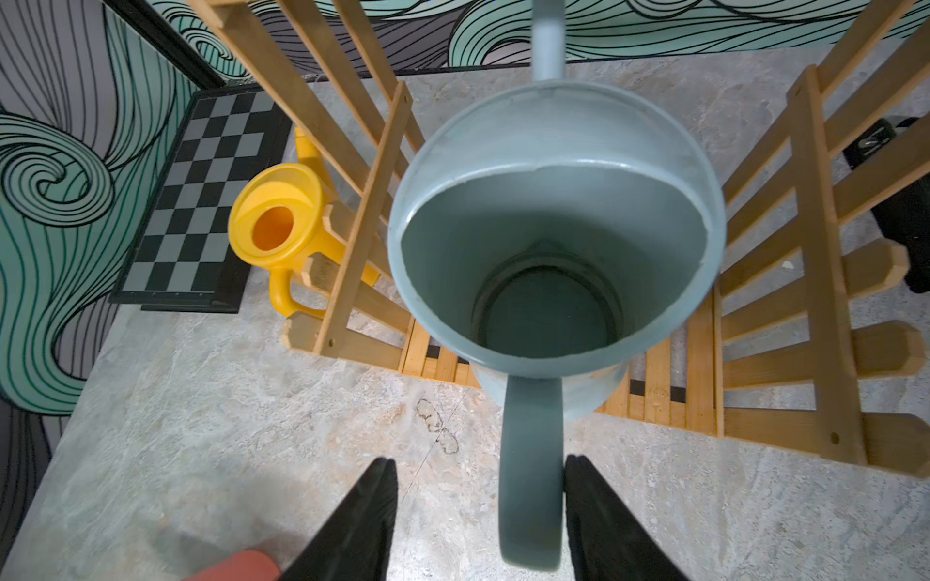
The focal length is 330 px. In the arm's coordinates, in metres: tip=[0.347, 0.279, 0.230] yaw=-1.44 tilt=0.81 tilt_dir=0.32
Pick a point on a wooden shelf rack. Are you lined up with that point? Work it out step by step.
Wooden shelf rack: pixel (816, 251)
Where the gripper would land if lowered straight down: (521, 428)
Error right in the picture ≈ 0.171 m
Error up in the picture ≈ 0.094 m
Picture right, in the arm's axes = (cos(yaw), sin(yaw)) = (cos(-1.44), sin(-1.44)) = (0.130, -0.991)
Picture up, in the arm's axes = (-sin(yaw), cos(yaw)) = (0.991, 0.130)
Move = error right × picture right + error up × picture up = 0.171 × (0.130, -0.991) + 0.094 × (0.991, 0.130) = (0.115, -0.157) m
New position = tip + move = (0.347, 0.279) + (0.115, -0.157) = (0.462, 0.122) m
Length of the move = √(0.115² + (-0.157)²) = 0.195 m
Lined up (within 0.02 m)? 0.195 ≥ 0.02, so no
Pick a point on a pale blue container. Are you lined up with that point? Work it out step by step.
Pale blue container: pixel (553, 150)
Where the gripper would land if lowered straight down: (521, 428)
Error right in the picture ≈ 0.028 m
Error up in the picture ≈ 0.091 m
Picture right, in the arm's axes = (cos(yaw), sin(yaw)) = (cos(-1.44), sin(-1.44)) = (0.130, -0.991)
Picture up, in the arm's axes = (-sin(yaw), cos(yaw)) = (0.991, 0.130)
Move = error right × picture right + error up × picture up = 0.028 × (0.130, -0.991) + 0.091 × (0.991, 0.130) = (0.094, -0.016) m
New position = tip + move = (0.347, 0.279) + (0.094, -0.016) = (0.441, 0.263) m
Length of the move = √(0.094² + (-0.016)²) = 0.095 m
Lined up (within 0.02 m)? 0.095 ≥ 0.02, so no
